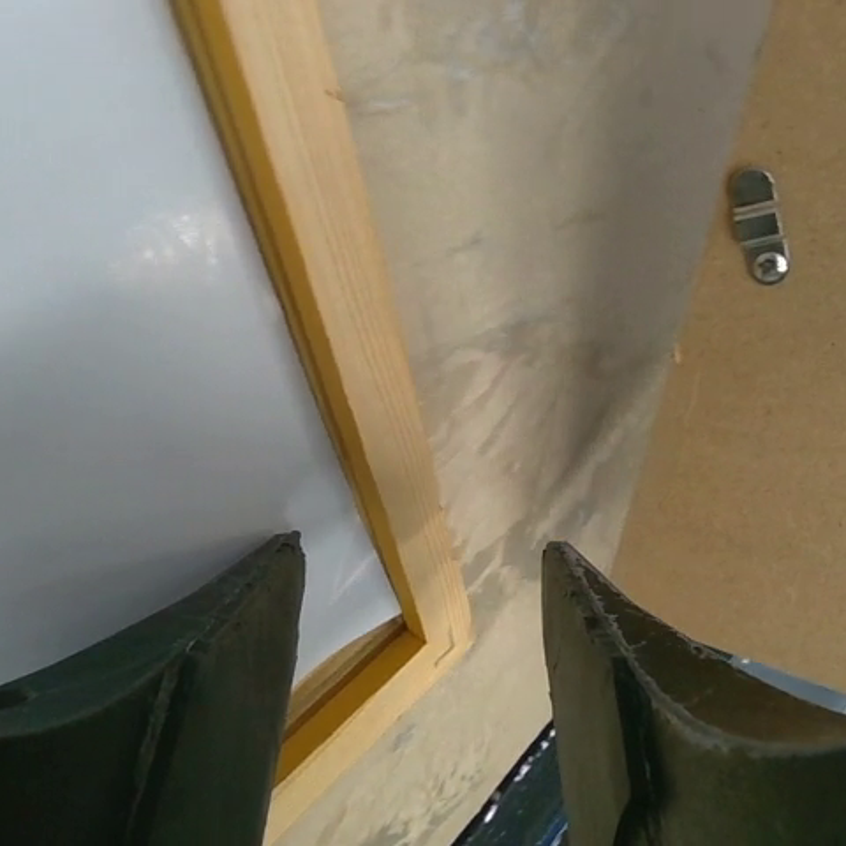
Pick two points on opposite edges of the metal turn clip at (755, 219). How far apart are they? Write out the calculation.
True size ≈ 3.7 cm
Endpoints: (745, 167), (769, 284)
Size in pixels = √((769 − 745)² + (284 − 167)²) = 119 px
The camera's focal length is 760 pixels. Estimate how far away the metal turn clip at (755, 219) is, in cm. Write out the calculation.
Depth = focal length × true size / size in pixels = 760 × 3.7 / 119 = 23.6 cm
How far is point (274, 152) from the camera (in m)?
0.119
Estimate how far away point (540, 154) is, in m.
0.176
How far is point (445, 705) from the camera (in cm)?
22.5
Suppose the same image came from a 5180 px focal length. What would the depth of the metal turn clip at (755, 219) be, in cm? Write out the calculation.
Depth = focal length × true size / size in pixels = 5180 × 3.7 / 119 = 161.1 cm
